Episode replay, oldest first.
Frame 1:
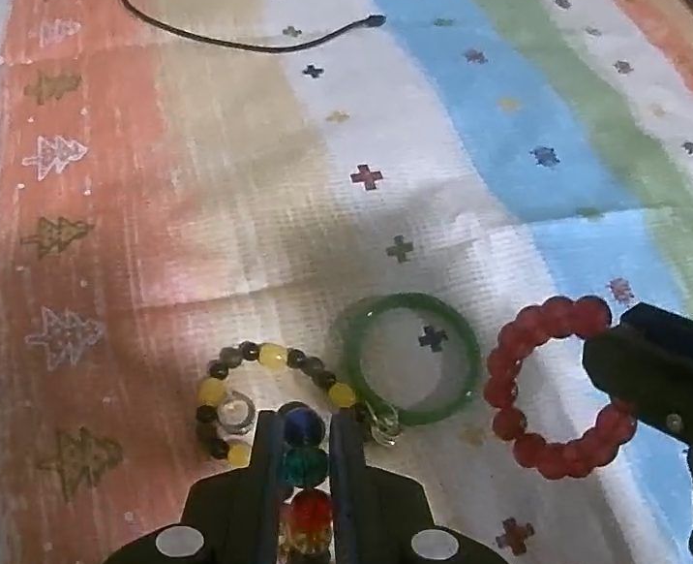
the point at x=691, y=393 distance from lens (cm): 12.6
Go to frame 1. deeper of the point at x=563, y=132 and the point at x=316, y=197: point at x=563, y=132
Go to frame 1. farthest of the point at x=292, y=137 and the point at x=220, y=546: point at x=292, y=137
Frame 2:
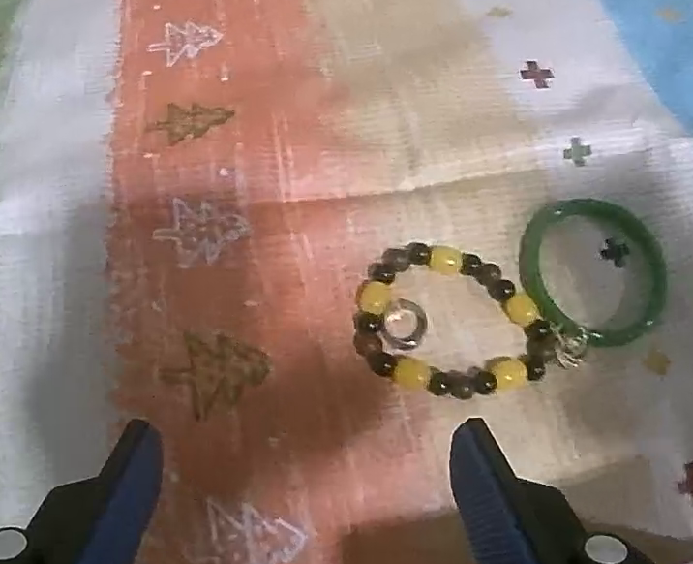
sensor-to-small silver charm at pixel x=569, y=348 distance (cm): 24.4
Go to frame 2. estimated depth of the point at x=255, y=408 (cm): 22.1
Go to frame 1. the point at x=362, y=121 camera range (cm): 40.0
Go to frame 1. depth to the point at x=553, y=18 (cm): 55.4
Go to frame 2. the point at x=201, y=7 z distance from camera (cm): 32.6
